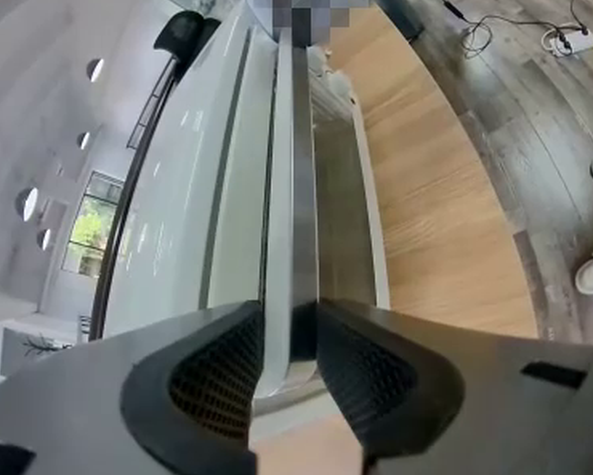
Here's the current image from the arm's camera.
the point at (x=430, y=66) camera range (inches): 41
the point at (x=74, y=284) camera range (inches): 161
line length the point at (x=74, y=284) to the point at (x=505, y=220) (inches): 250
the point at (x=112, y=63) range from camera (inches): 135
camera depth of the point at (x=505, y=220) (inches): 9
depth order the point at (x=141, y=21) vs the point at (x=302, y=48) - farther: point at (x=141, y=21)
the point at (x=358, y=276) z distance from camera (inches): 12
